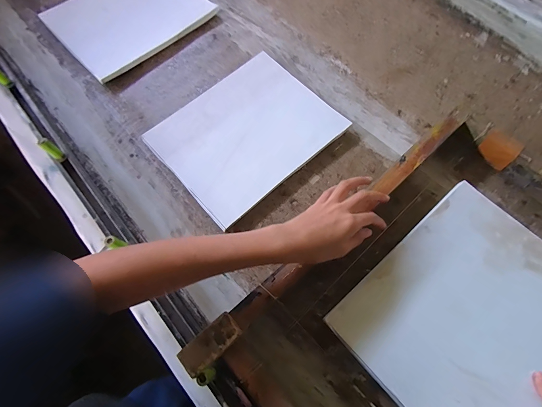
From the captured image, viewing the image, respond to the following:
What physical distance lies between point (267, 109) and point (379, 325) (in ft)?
1.174

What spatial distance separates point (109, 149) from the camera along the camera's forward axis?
0.508 meters

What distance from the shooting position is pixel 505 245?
1.262 feet

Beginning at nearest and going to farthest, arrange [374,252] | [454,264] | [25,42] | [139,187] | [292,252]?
1. [292,252]
2. [454,264]
3. [374,252]
4. [139,187]
5. [25,42]

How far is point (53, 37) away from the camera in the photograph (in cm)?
59.1

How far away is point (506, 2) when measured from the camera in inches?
22.79

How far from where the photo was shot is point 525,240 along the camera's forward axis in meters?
0.384

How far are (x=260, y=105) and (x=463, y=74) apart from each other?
0.388 metres

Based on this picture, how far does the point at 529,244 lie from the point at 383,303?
0.664 feet

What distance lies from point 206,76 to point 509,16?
0.631m

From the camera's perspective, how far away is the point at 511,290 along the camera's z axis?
36.9 cm

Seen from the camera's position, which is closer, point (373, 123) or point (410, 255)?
point (410, 255)

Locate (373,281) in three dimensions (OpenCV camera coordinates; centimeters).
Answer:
(13.2, 9.9, 39.0)

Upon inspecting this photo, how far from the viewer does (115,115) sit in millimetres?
532

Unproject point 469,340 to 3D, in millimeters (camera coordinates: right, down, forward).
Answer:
(233, 160, 356)

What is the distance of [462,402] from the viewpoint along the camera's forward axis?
0.335 meters

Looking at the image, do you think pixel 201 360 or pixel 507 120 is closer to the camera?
pixel 201 360

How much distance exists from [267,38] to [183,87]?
0.197m

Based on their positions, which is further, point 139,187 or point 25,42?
point 25,42

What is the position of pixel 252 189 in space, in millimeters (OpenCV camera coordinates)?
(-28, -22, 461)

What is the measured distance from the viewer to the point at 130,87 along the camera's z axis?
0.558 meters

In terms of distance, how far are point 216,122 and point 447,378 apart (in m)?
0.468

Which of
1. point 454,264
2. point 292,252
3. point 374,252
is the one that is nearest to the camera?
point 292,252
